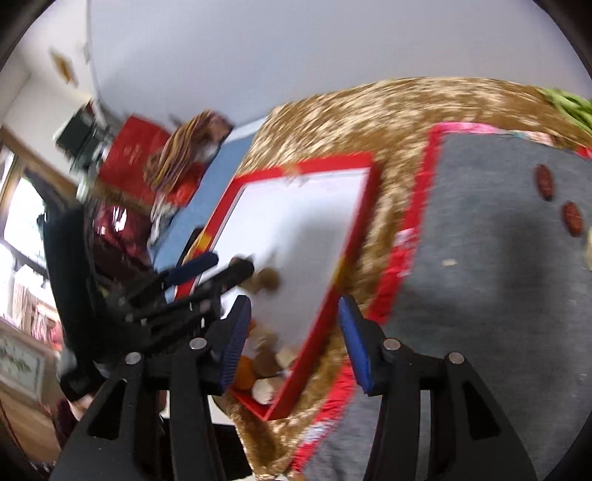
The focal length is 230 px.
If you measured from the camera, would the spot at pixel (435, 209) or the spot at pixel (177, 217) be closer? The spot at pixel (435, 209)
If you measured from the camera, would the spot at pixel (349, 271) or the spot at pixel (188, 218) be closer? The spot at pixel (349, 271)
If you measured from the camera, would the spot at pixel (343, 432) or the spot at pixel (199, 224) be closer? The spot at pixel (343, 432)
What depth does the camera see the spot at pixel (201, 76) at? 44.1 cm
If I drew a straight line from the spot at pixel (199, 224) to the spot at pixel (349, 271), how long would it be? 39.9 cm
